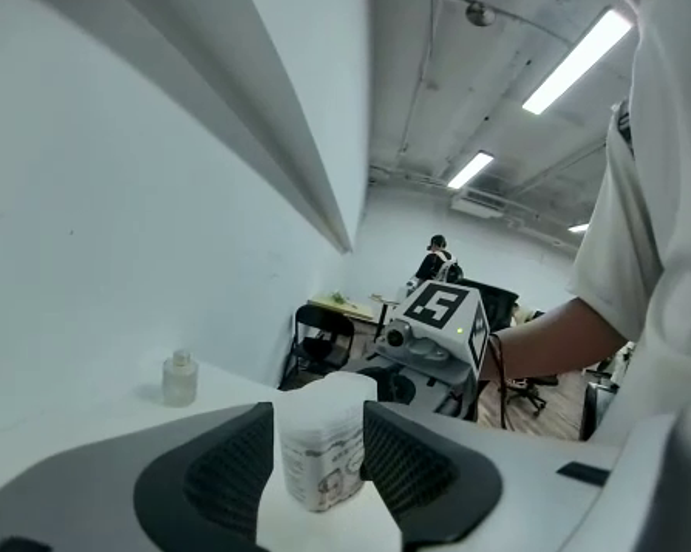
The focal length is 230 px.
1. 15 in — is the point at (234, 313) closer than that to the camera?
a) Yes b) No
b)
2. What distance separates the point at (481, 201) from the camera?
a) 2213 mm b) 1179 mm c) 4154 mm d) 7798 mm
c)
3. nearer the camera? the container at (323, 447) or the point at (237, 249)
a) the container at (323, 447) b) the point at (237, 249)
a)
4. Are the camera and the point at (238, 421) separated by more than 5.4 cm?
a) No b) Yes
b)
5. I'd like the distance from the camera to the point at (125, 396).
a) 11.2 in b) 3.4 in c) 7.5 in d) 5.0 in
a)
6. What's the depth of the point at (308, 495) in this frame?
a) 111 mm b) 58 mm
a)
